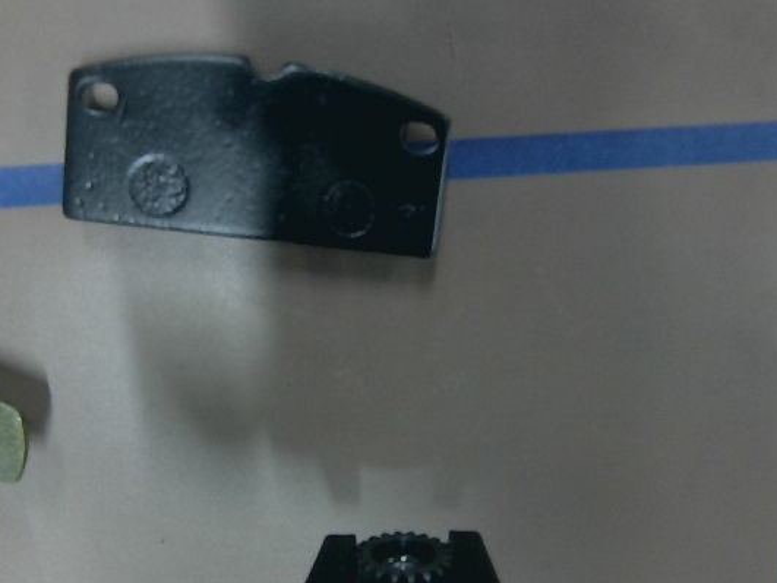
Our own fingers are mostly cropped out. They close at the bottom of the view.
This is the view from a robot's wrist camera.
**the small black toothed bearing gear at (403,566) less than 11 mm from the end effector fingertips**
no

